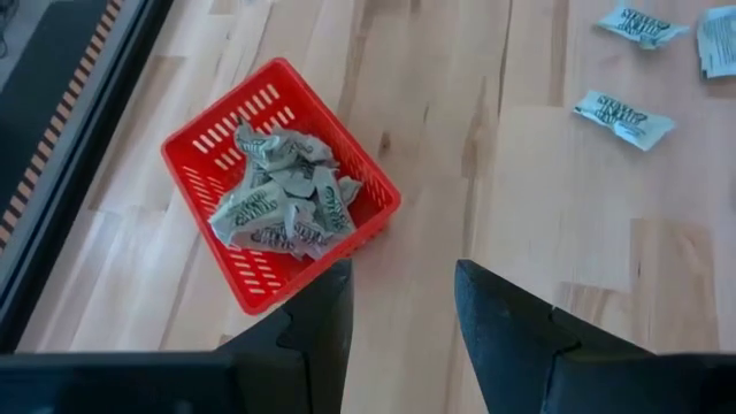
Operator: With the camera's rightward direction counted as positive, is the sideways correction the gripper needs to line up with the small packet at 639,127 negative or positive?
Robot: positive
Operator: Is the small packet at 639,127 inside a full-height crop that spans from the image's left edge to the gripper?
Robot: no
